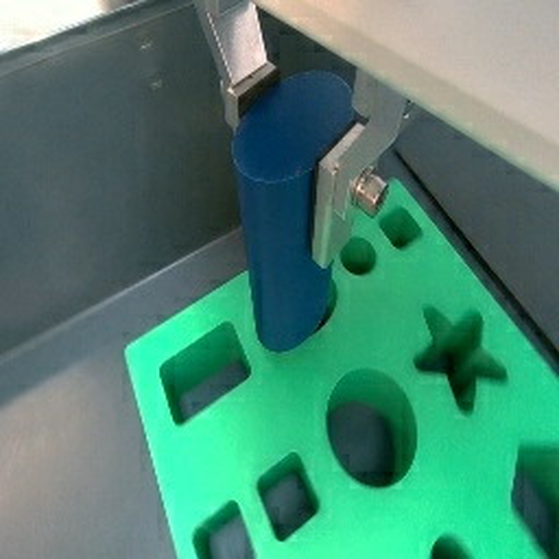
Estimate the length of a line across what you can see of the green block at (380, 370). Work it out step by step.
Real size ≈ 26.6 cm
Opposite edges: (129, 370), (551, 370)
Size in pixels = 551 − 129 = 422 px
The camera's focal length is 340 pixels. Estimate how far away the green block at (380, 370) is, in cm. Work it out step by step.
Distance = focal length × real size / size in pixels = 340 × 26.6 / 422 = 21.4 cm
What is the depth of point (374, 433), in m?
0.246
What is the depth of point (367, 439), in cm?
24.4
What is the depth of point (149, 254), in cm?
29.9
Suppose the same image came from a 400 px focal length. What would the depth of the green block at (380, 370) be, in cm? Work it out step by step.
Distance = focal length × real size / size in pixels = 400 × 26.6 / 422 = 25.2 cm
